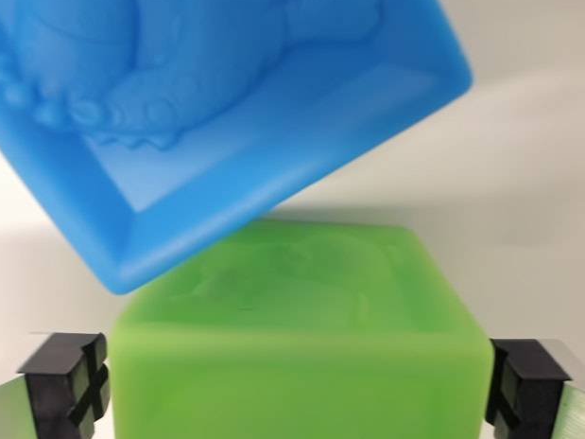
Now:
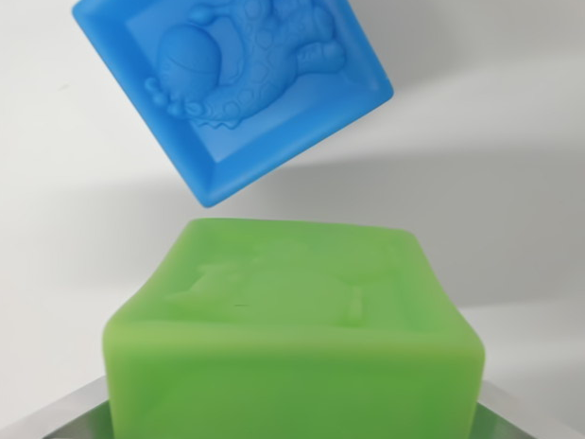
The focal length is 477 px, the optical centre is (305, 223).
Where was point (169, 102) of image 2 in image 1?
[38, 99]
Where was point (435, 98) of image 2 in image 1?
[504, 96]
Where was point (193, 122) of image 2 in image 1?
[87, 137]
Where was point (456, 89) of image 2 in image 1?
[538, 82]
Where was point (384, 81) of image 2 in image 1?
[457, 59]
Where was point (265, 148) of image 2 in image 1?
[226, 185]
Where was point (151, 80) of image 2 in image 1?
[3, 61]
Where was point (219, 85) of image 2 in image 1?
[136, 67]
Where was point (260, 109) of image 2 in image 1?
[215, 112]
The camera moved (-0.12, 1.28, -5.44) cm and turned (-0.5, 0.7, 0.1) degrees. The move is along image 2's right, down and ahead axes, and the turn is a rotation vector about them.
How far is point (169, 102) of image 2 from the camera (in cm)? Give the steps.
In image 1: (38, 99)
Lens distortion: small
Corrected for the turn = (38, 99) rotated by (0.5, -0.7, -0.1) degrees = (29, 94)
Shift in x = 29 - 169 = -140 px
Pixels from centre = 29 - 305 = -276 px
Depth = (focal length * move right - pixels from centre * move ahead) / shift = (477 * (-0.12) - (-276) * (-5.44)) / (-140) = (-57.24 - 1501.44) / (-140) = -1558.68 / (-140) = 11.1 cm
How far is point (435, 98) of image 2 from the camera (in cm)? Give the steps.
In image 1: (504, 96)
Lens distortion: small
Corrected for the turn = (504, 96) rotated by (0.5, -0.7, -0.1) degrees = (497, 92)
Shift in x = 497 - 435 = 62 px
Pixels from centre = 497 - 305 = 192 px
Depth = (focal length * move right - pixels from centre * move ahead) / shift = (477 * (-0.12) - 192 * (-5.44)) / 62 = (-57.24 - (-1044.48)) / 62 = 987.24 / 62 = 15.9 cm
